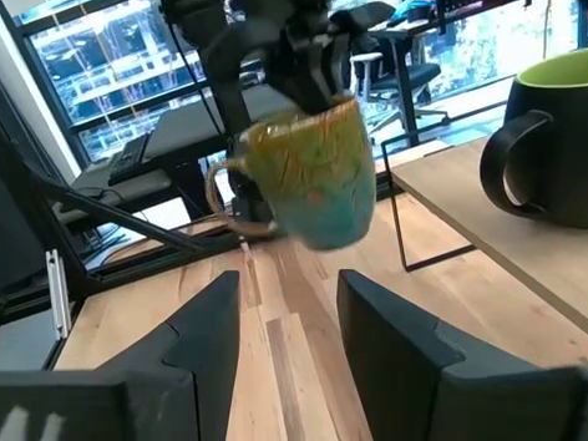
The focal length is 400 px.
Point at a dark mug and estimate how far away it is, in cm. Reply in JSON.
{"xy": [564, 153], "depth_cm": 25.1}
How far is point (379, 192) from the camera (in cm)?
74.2
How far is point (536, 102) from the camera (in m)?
0.256
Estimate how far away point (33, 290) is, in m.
0.796
